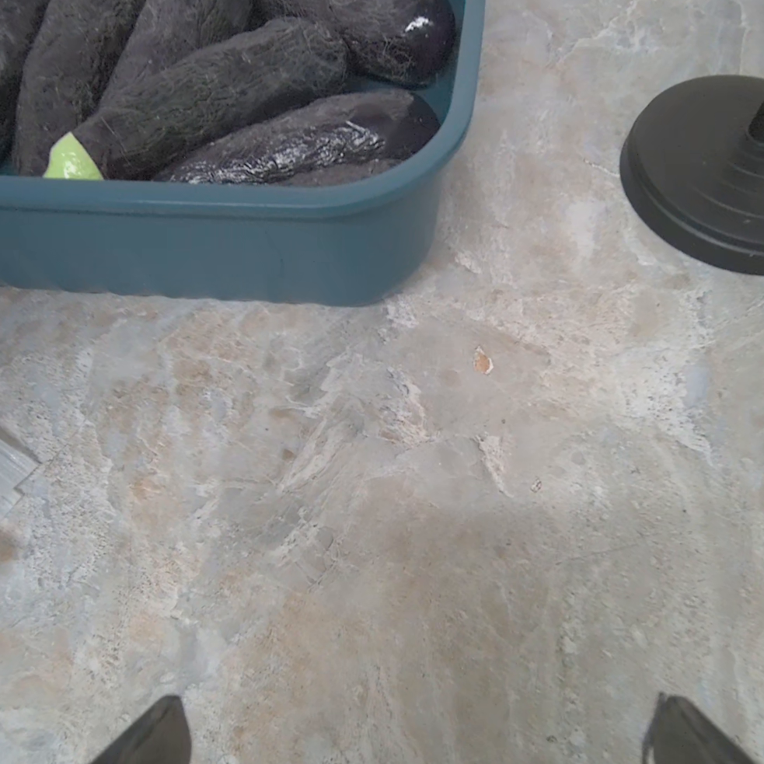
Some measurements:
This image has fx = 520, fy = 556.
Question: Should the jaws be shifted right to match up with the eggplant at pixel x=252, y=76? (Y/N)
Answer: N.

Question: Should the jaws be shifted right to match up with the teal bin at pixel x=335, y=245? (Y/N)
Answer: N.

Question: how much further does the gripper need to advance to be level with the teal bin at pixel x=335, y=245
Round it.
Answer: About 12cm.

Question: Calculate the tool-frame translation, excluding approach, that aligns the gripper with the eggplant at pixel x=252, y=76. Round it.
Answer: 8cm left, 11cm up.

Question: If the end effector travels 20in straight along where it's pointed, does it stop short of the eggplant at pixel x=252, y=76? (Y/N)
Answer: N.

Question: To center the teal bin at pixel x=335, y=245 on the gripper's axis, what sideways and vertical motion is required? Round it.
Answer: 3cm left, 6cm up.

